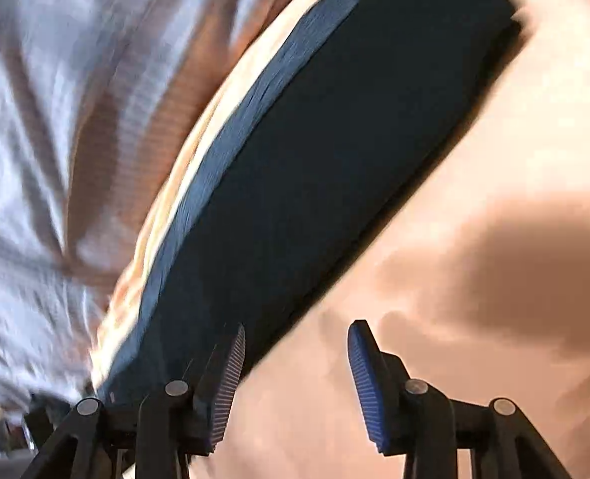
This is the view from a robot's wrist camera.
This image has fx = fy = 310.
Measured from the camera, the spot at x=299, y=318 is 19.2 cm away.
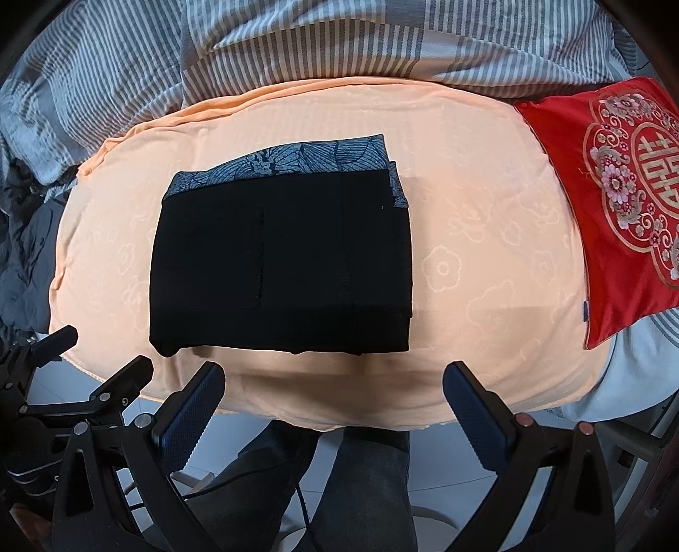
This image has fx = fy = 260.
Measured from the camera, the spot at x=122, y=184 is 34.8 cm away.
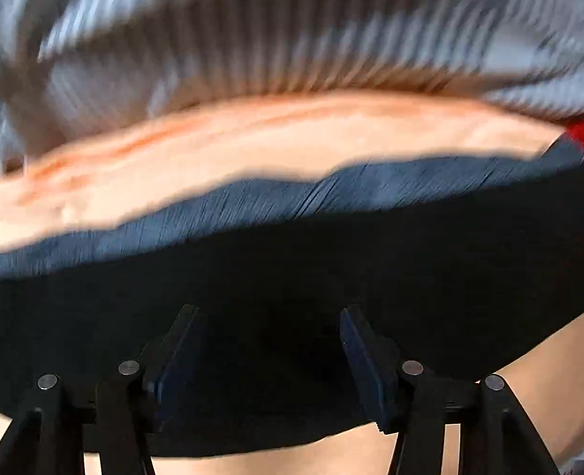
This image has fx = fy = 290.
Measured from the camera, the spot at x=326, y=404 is 16.8 cm away.
